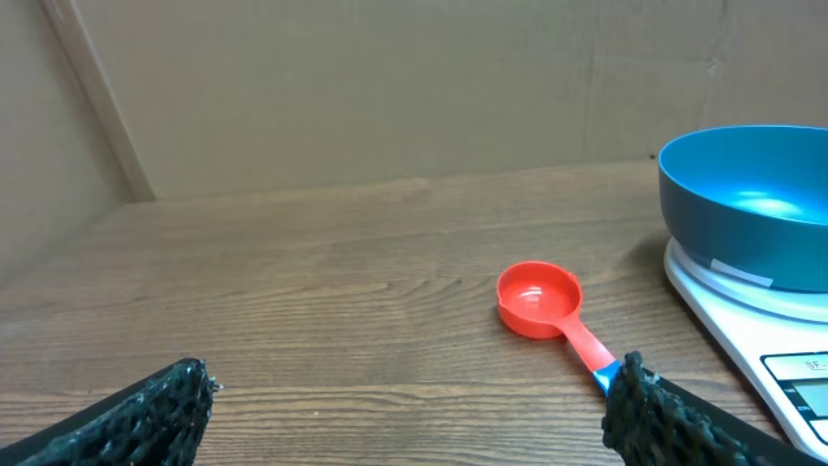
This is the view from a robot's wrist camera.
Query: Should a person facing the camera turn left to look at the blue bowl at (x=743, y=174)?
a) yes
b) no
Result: a
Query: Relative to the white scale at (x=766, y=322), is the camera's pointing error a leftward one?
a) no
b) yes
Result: b
